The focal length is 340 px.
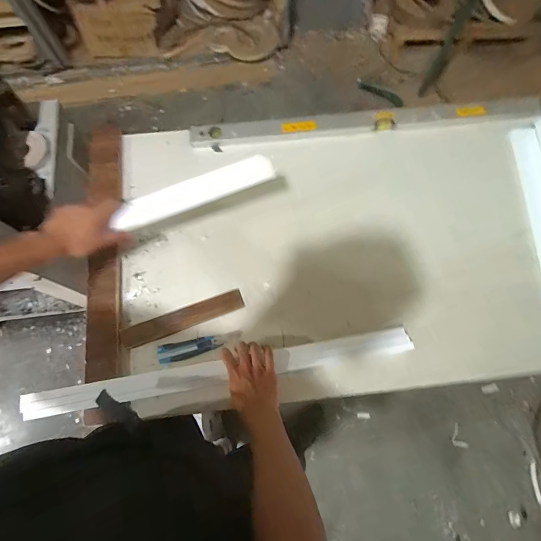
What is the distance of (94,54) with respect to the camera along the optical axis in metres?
1.88

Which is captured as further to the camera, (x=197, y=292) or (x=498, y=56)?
(x=498, y=56)

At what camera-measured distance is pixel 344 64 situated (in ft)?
6.72

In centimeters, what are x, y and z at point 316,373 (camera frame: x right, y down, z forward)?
(9.5, 21.4, 69.3)

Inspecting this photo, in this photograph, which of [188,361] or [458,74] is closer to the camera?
[188,361]

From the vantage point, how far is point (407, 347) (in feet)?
2.26

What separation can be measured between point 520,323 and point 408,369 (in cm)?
28.6

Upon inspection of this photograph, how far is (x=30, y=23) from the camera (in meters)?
1.76

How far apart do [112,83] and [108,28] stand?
257mm

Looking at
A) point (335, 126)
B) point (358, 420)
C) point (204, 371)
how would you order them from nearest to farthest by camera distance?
point (204, 371) < point (335, 126) < point (358, 420)

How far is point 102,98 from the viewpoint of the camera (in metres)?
1.99

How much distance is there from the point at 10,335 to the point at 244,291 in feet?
4.53

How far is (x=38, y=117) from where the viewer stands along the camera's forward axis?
3.819 feet

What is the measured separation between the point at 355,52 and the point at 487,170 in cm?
152.8

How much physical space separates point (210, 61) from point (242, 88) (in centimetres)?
26.1

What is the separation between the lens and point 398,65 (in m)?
1.95

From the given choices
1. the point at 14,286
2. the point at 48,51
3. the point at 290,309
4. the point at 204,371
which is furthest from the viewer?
the point at 48,51

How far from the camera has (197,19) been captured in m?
1.98

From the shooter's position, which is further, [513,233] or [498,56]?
[498,56]

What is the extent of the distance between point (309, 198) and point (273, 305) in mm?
282

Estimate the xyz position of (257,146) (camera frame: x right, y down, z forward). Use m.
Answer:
(-0.031, -0.314, 0.864)

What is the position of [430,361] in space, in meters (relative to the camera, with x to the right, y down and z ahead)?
(0.350, 0.200, 0.729)

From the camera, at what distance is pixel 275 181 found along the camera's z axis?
83.6 centimetres
